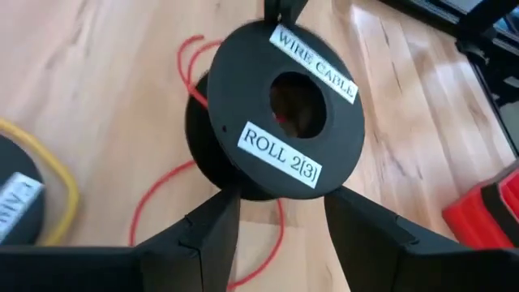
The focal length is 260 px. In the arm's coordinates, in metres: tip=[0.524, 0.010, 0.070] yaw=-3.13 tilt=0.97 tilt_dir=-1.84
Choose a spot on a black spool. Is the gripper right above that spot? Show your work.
Black spool: at (279, 105)
Going straight down, the gripper lands at: (285, 194)
Offset right in the image ≈ -0.010 m
Offset up in the image ≈ 0.031 m
Image right, in the arm's axes = (cos(yaw), sin(yaw)) = (cos(-3.13), sin(-3.13)) = (-1.000, -0.012)
Image up, in the arm's axes = (-sin(yaw), cos(yaw)) = (0.012, -1.000)
Move = offset right × image right + offset up × image up = -0.010 × (-1.000, -0.012) + 0.031 × (0.012, -1.000) = (0.010, -0.031) m
New position = tip + move = (0.524, 0.010) + (0.010, -0.031) = (0.534, -0.021) m
Length of the move = √(0.010² + (-0.031)²) = 0.033 m
Lined up (within 0.02 m)? 0.033 ≥ 0.02, so no
